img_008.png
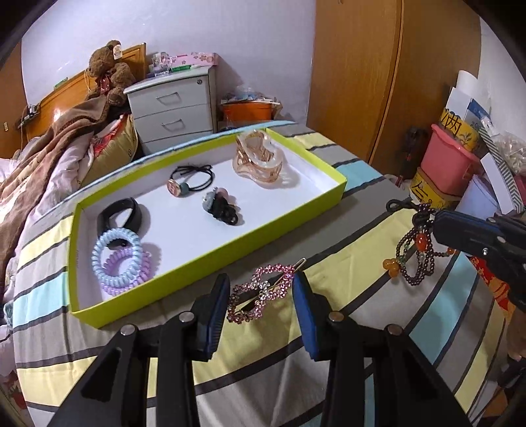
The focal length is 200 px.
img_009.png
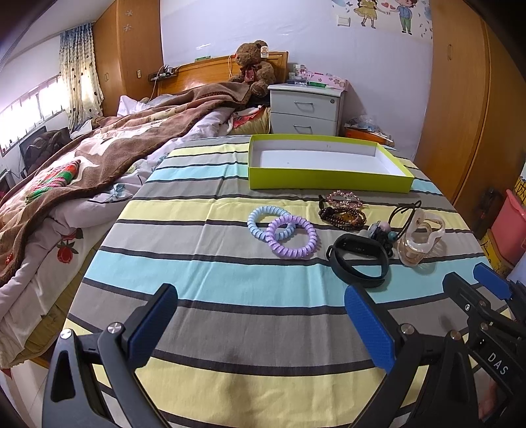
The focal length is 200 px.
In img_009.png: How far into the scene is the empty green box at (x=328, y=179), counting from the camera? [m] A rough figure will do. About 0.27 metres.
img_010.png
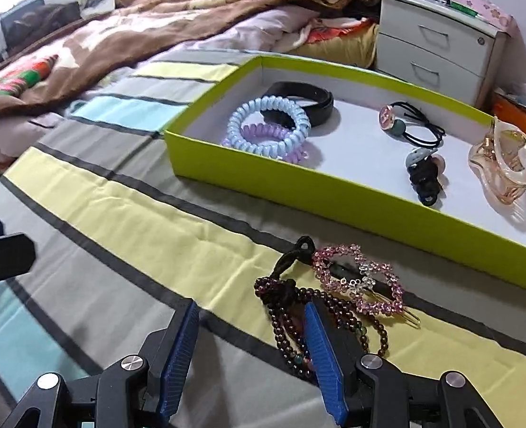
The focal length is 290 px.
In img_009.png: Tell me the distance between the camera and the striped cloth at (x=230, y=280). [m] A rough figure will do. Depth: 0.18 metres.
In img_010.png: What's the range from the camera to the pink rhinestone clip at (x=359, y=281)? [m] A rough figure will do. That's 0.12 metres.
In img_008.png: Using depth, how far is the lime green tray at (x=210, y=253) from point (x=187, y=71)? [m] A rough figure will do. Roughly 0.98 metres.
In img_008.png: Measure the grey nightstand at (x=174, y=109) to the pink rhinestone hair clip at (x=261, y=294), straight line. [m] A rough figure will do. The distance is about 0.93 metres.
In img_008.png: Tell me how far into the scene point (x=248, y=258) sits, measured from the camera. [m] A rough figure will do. It's 0.17 metres away.
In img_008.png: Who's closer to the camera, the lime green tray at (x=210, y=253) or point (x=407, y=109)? It's the lime green tray at (x=210, y=253).
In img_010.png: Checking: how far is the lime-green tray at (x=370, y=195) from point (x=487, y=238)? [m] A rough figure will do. Approximately 0.07 metres.
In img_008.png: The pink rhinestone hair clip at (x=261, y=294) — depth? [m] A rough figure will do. Roughly 0.11 metres.
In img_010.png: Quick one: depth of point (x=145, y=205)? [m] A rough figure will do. Roughly 0.17 metres from the viewpoint.
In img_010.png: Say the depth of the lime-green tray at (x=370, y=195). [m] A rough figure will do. The depth is 0.13 metres.
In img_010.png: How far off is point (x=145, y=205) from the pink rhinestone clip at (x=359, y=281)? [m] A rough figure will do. Estimated: 0.13 metres.
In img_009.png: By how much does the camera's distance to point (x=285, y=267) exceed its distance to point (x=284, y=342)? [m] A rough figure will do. 0.05 metres more distance.
